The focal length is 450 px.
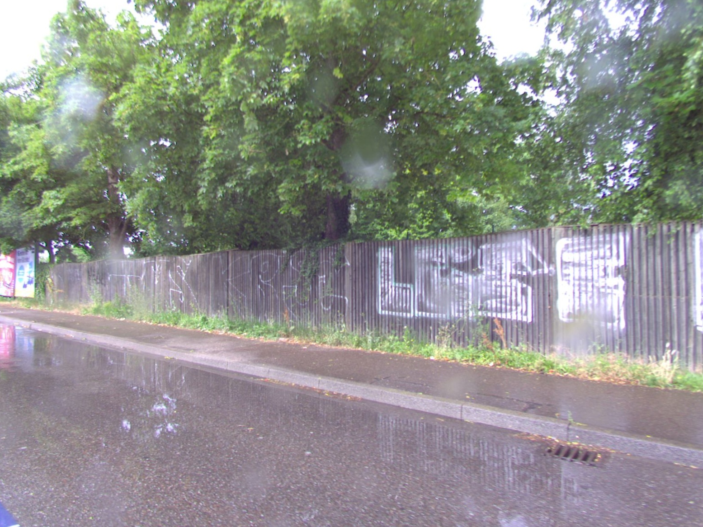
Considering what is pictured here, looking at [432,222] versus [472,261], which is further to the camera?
[432,222]

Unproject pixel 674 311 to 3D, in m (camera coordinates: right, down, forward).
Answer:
(4.11, 0.59, 5.94)

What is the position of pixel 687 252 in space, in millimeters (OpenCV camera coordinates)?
(4195, -134, 5844)

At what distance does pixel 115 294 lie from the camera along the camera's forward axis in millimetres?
15931

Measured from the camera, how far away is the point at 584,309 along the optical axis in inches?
259

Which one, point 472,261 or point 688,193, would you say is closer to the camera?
point 688,193

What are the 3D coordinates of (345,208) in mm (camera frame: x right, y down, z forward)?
(-154, -1317, 11054)

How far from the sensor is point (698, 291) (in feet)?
19.0

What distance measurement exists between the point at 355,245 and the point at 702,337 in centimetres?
556

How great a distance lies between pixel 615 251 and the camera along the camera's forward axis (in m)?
6.33

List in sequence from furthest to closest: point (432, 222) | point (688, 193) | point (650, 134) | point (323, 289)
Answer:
point (323, 289), point (432, 222), point (650, 134), point (688, 193)

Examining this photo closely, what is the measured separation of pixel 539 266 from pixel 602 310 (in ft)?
3.36

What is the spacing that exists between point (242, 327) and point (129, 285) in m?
7.13

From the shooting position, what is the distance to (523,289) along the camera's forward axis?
7.07 m

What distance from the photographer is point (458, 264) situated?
25.3 ft

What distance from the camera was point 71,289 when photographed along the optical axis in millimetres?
18573

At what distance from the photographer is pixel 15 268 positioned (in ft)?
77.0

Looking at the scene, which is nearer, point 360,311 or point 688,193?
point 688,193

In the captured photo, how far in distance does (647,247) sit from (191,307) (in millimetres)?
10563

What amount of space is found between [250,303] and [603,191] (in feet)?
25.9

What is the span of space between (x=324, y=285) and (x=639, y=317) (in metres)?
5.57

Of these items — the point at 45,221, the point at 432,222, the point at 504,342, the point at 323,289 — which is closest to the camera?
the point at 504,342

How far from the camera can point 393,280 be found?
28.0 feet
